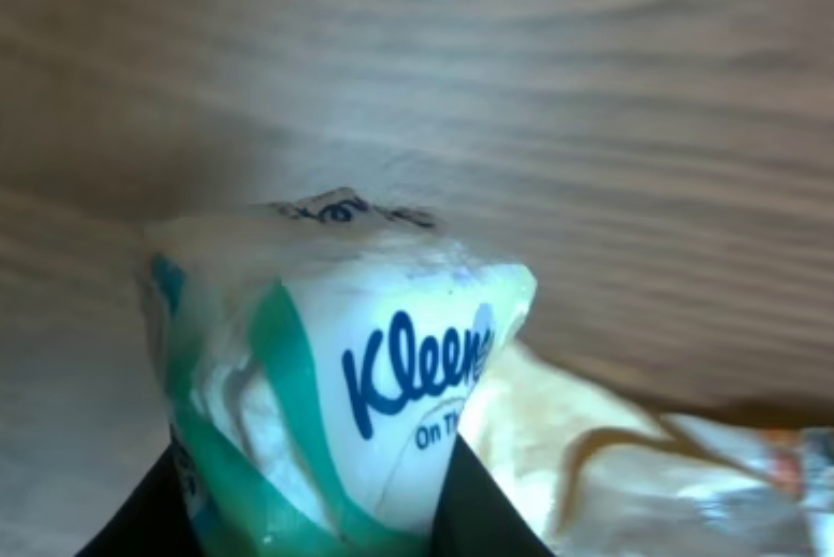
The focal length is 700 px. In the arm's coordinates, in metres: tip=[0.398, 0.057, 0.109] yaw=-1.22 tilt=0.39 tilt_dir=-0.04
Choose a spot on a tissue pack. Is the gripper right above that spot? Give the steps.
Tissue pack: pixel (340, 375)
Going straight down, the gripper lands at: (311, 440)
Offset right in the picture ≈ -0.001 m
Offset up in the picture ≈ 0.020 m
Picture right, in the arm's axes = (cos(yaw), sin(yaw)) = (cos(-1.22), sin(-1.22)) = (0.344, -0.939)
Picture up, in the arm's axes = (-sin(yaw), cos(yaw)) = (0.939, 0.344)
Move = offset right * picture right + offset up * picture up = -0.001 * (0.344, -0.939) + 0.020 * (0.939, 0.344) = (0.018, 0.008) m
Goal = tip + move = (0.398, 0.057) + (0.018, 0.008) = (0.416, 0.065) m
Distance to move = sqrt(0.018^2 + 0.008^2) = 0.01970 m
Lined up (within 0.02 m)? 0.01970 < 0.02, so yes
